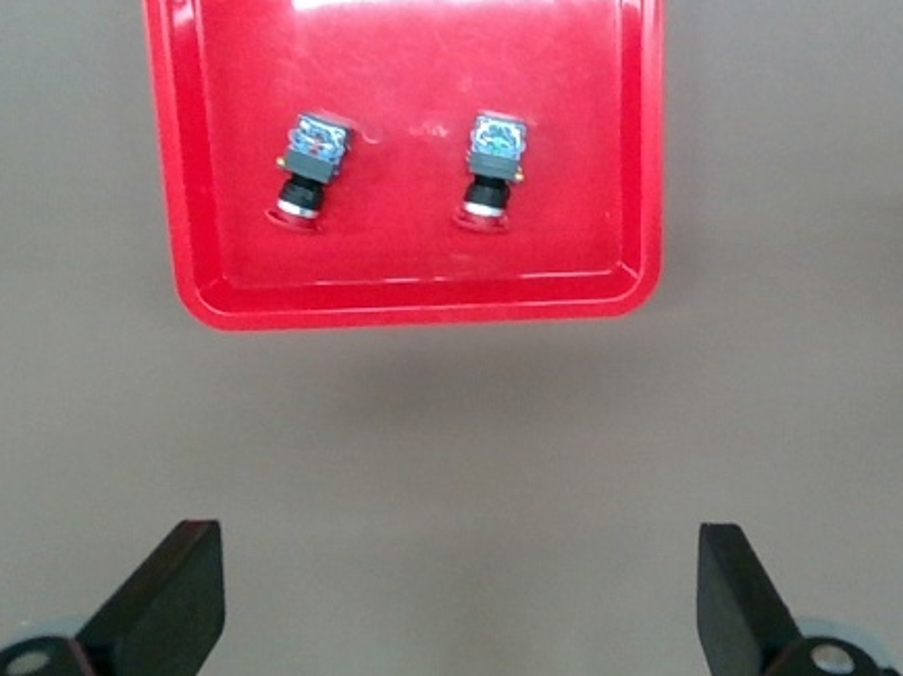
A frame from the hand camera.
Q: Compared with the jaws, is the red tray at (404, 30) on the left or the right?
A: left
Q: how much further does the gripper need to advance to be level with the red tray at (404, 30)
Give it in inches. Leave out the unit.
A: 15.6
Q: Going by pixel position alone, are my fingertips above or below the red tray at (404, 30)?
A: below
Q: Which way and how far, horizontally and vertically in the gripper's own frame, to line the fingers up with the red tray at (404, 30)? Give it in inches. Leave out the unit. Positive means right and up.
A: (-2.5, 6.6)
